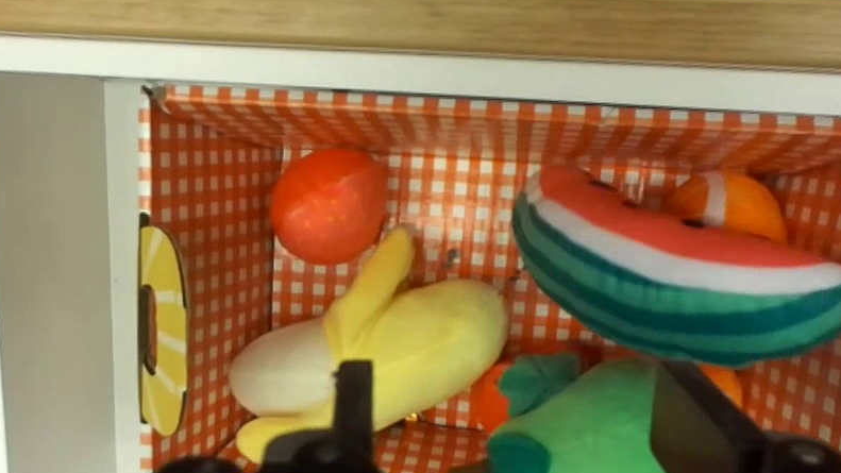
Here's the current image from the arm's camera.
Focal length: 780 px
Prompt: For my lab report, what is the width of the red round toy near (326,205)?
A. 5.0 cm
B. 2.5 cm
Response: A

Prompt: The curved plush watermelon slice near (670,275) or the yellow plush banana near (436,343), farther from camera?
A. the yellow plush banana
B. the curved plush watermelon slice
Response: A

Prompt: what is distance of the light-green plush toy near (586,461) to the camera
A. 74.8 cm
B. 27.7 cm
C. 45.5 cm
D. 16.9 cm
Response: B

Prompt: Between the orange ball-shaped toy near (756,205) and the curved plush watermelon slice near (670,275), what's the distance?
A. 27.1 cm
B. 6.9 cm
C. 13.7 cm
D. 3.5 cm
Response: B

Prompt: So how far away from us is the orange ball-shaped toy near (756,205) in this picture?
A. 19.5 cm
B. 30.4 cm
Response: B

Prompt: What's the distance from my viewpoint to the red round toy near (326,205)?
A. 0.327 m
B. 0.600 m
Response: A

